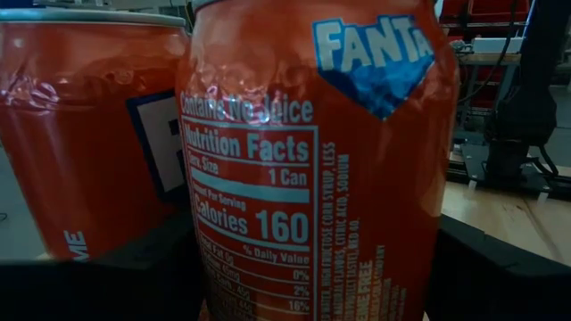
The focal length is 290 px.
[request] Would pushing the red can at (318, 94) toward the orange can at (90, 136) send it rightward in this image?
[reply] No
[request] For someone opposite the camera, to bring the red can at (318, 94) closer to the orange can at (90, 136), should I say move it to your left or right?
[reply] Right
